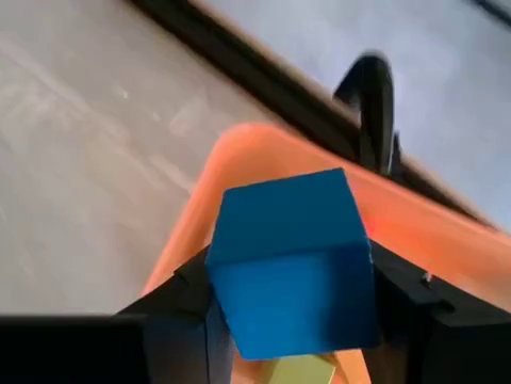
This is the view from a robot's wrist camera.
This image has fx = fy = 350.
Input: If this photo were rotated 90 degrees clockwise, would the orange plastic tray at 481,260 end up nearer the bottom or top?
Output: bottom
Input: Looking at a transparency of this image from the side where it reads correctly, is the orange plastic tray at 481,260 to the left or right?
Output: right
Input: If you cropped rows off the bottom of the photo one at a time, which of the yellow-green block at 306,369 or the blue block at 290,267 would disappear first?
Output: the yellow-green block
